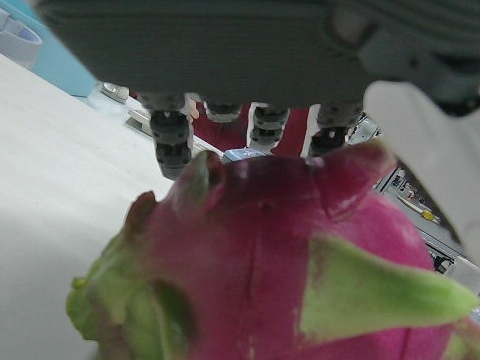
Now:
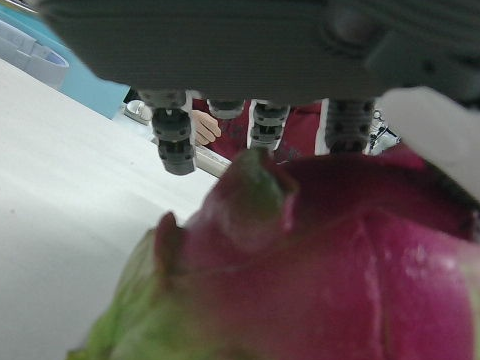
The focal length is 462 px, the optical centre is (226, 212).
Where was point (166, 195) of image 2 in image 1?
[129, 180]
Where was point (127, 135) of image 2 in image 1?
[96, 118]
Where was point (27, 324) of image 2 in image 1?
out of view
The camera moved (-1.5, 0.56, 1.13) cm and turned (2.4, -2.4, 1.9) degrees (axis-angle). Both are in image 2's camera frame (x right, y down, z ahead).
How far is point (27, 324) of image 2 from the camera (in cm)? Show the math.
In image 1: out of view, so can't triangulate
Estimated depth: about 14.9 cm
